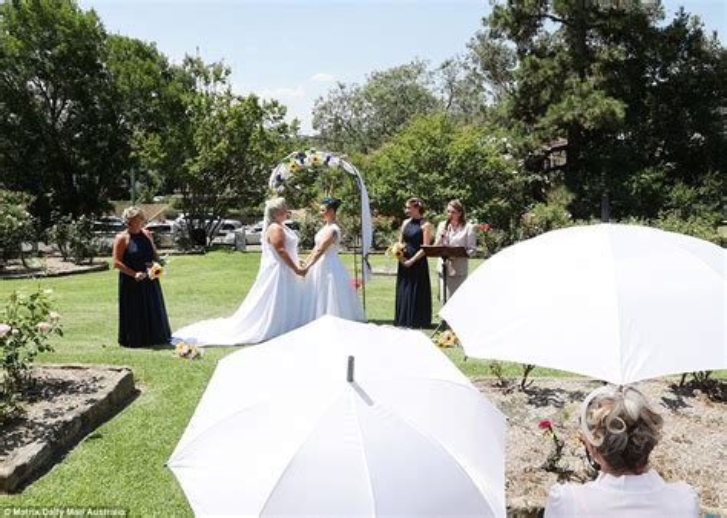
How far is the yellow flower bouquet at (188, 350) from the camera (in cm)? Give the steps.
Opposite edges: (174, 348), (202, 353)
Actual size ≈ 35.4 cm
Size in the image = √((202 - 174)² + (353 - 348)²) = 28 px
Focal length ≈ 640 px
Depth = focal length · actual size / size in the image = 640 · 35.4 / 28 = 809.1 cm
